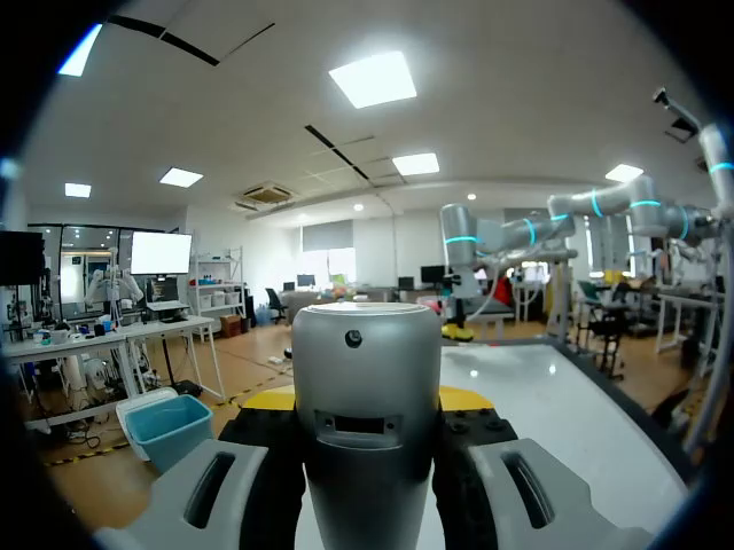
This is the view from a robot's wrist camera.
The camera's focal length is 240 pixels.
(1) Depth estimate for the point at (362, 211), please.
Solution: Its depth is about 199.0in.
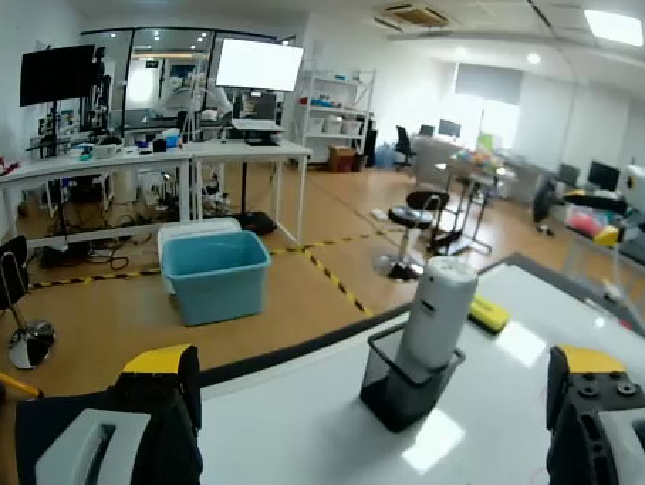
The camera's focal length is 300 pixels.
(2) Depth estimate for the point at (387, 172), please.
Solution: Its depth is about 195.9in.
